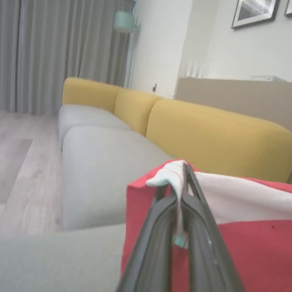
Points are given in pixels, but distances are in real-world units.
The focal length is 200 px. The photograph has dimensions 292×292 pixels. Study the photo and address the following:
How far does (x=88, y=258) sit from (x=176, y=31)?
2.193 meters

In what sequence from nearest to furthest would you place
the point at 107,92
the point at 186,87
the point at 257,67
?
the point at 257,67 → the point at 186,87 → the point at 107,92

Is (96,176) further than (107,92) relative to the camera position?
No

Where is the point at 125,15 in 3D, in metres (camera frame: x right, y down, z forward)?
(-0.276, -1.830, 2.900)

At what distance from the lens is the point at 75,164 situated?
0.914 meters

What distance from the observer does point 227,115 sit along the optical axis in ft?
3.145

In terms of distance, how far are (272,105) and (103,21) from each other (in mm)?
3278

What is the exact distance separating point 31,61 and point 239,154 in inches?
134.29

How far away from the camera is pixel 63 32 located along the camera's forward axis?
3.228 metres

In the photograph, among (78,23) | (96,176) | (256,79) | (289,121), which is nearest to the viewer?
(96,176)

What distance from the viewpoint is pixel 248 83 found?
3.687 feet

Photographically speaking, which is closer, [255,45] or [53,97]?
[255,45]

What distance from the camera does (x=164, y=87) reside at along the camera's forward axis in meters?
2.172

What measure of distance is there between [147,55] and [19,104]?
6.763 ft

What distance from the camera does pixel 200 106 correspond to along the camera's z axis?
4.021ft

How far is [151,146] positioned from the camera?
1290 millimetres

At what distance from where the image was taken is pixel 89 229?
0.458 m

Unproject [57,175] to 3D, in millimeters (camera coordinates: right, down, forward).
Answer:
(-608, 208, 1478)

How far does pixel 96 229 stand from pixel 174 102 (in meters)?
1.174

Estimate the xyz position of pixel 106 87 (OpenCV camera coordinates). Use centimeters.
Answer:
(-50.4, -76.4, 276.0)

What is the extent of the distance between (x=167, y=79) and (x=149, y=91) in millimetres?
497

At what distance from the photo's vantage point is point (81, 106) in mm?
2515

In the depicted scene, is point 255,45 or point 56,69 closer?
point 255,45
